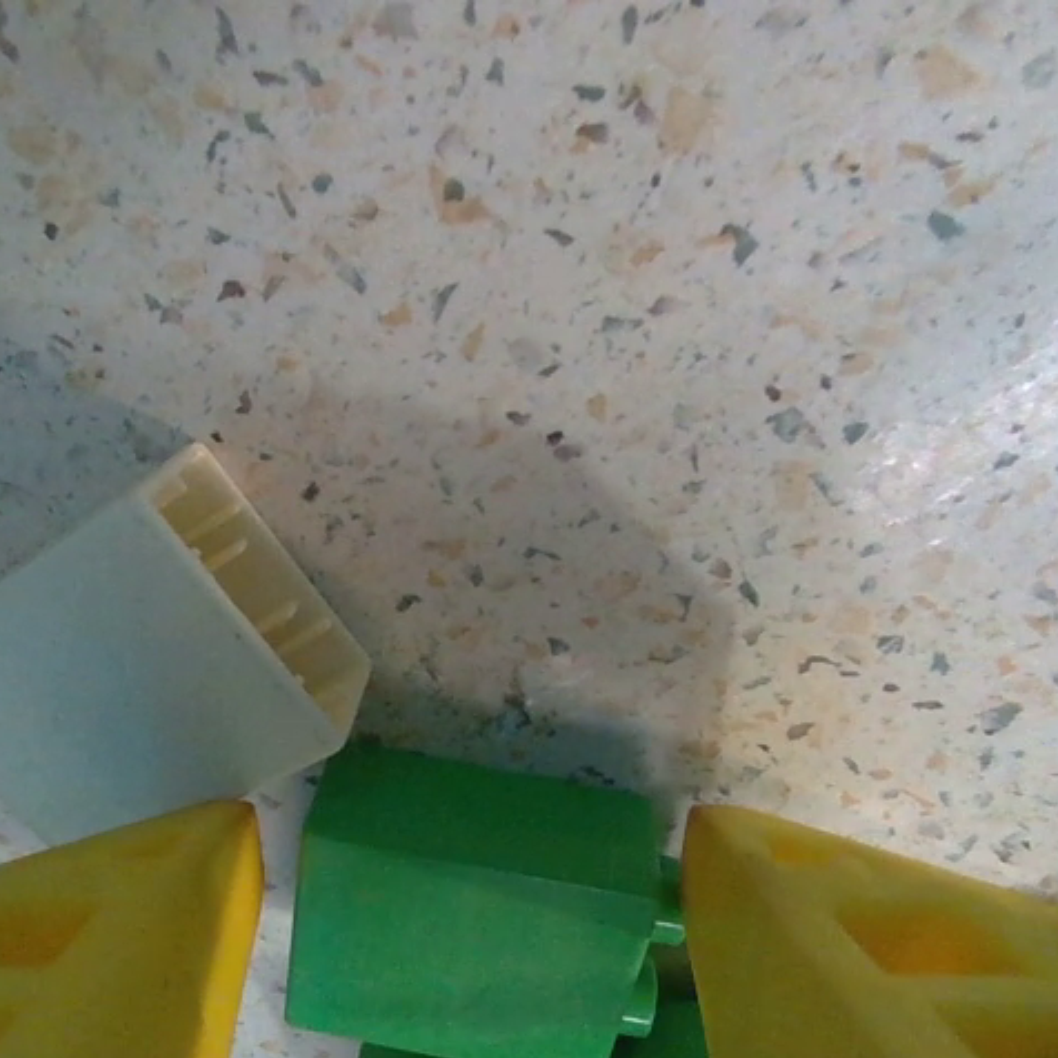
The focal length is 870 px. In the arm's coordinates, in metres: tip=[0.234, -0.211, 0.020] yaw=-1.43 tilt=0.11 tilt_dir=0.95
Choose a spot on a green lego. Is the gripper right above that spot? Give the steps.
Green lego: pixel (483, 910)
Going straight down, the gripper lands at: (467, 850)
Error right in the picture ~ 0.002 m
Error up in the picture ~ -0.006 m
Picture right, in the arm's axes = (cos(yaw), sin(yaw)) = (cos(-1.43), sin(-1.43)) = (0.140, -0.990)
Picture up, in the arm's axes = (-sin(yaw), cos(yaw)) = (0.990, 0.140)
Move = error right * picture right + error up * picture up = 0.002 * (0.140, -0.990) + (-0.006) * (0.990, 0.140) = (-0.006, -0.003) m
Target = tip + move = (0.234, -0.211) + (-0.006, -0.003) = (0.228, -0.214) m
Length of the move = sqrt((-0.006)**2 + (-0.003)**2) = 0.007 m
Lined up (within 0.02 m)? 0.007 < 0.02, so yes
